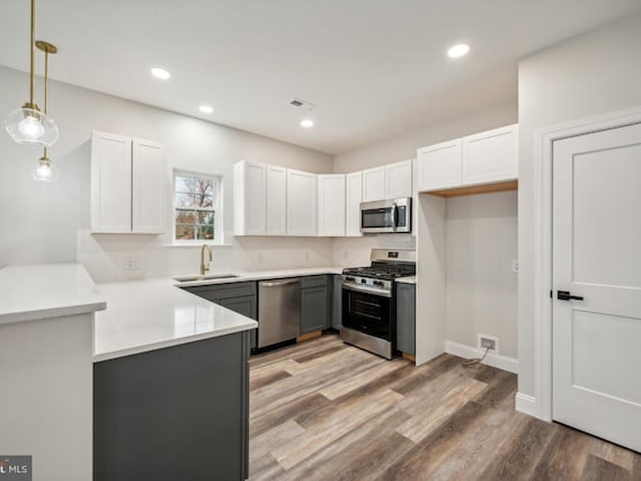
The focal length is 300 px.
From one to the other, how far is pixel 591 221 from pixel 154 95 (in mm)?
3946

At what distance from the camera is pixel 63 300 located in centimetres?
109

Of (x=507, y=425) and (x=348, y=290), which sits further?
(x=348, y=290)

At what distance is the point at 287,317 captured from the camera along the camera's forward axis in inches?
148

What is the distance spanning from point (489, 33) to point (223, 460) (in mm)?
3124

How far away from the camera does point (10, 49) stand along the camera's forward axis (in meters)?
2.30

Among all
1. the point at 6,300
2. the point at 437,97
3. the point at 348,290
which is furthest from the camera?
the point at 348,290

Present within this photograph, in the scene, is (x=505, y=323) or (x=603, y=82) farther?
(x=505, y=323)

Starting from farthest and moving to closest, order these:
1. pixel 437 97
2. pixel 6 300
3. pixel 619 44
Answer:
pixel 437 97
pixel 619 44
pixel 6 300

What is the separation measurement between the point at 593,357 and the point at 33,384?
3104mm

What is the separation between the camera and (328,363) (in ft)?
10.8

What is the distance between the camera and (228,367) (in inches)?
57.5

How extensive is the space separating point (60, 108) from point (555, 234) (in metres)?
4.41

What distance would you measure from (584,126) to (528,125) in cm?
34

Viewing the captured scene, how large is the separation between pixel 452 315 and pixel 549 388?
1348 millimetres

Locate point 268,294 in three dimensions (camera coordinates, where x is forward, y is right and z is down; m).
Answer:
(3.60, -0.63, 0.65)

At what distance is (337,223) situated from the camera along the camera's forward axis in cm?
443

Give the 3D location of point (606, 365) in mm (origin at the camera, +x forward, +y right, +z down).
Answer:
(2079, 1948, 853)

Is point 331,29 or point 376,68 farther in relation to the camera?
point 376,68

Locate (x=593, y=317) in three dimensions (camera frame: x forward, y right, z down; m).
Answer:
(2.13, 1.90, 0.53)

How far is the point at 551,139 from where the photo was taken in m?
2.26

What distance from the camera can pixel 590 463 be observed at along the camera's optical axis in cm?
188

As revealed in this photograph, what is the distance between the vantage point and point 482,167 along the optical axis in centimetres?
278
